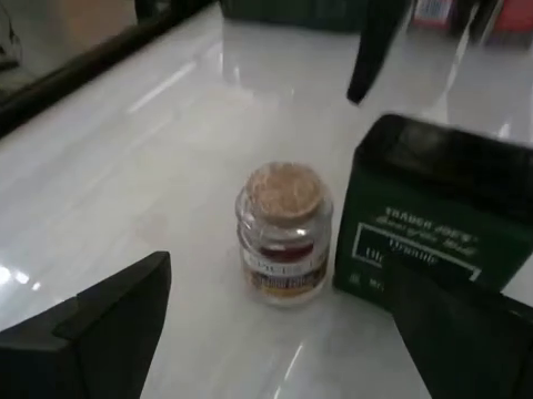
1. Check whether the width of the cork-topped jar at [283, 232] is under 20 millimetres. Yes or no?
No.
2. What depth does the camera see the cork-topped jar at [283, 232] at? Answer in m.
Around 0.133 metres.
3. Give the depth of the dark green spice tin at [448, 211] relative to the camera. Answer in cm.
Around 10.4 centimetres.
